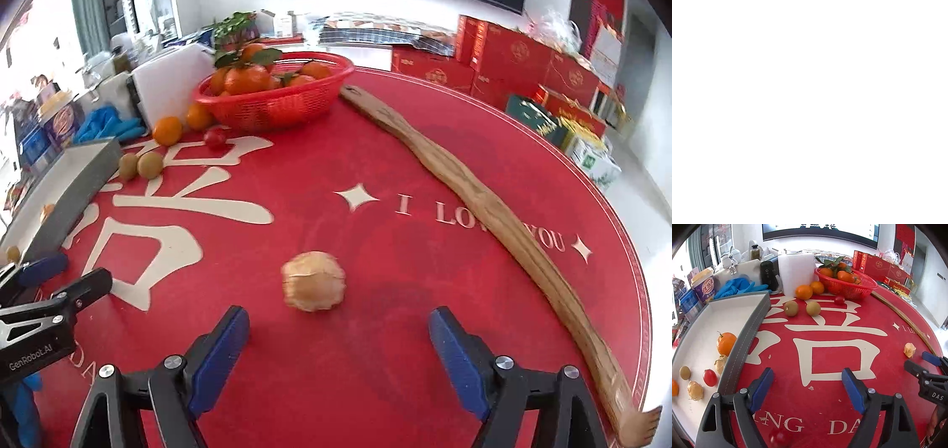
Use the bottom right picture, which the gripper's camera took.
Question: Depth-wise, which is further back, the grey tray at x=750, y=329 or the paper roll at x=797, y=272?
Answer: paper roll

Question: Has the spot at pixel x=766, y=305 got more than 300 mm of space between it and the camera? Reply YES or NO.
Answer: NO

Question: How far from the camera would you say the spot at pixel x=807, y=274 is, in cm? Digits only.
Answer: 19.5

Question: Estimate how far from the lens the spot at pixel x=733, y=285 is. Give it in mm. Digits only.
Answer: 193

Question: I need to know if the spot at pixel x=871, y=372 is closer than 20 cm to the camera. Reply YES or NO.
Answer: YES

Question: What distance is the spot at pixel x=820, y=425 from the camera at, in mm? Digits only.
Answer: 83

